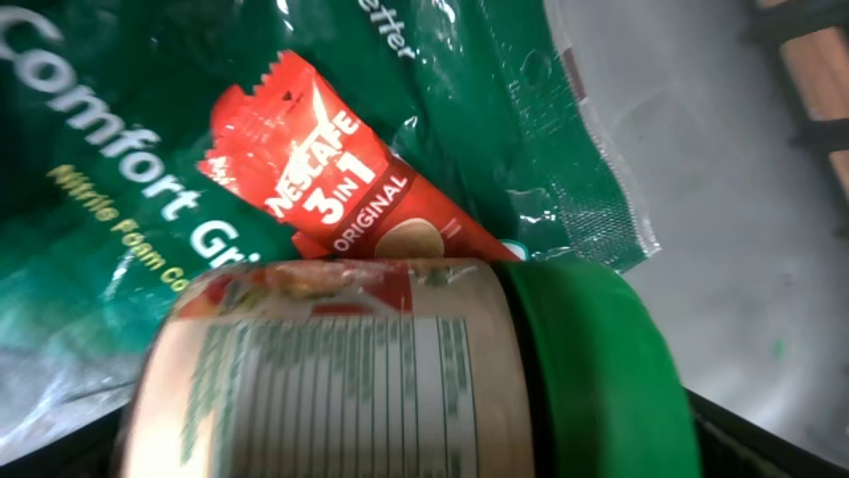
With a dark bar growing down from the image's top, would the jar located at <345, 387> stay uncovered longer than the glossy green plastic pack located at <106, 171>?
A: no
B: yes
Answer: B
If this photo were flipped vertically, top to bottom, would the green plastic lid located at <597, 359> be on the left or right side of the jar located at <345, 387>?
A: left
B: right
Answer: B
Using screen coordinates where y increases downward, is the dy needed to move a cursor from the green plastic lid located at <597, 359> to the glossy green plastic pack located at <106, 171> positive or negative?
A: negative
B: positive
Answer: A
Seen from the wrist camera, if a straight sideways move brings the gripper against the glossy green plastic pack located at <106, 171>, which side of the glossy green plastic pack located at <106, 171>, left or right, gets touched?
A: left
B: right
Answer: B
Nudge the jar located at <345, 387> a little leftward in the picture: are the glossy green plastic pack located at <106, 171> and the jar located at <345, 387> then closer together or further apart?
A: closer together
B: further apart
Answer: A
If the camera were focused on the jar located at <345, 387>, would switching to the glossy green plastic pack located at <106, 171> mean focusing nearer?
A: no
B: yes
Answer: A
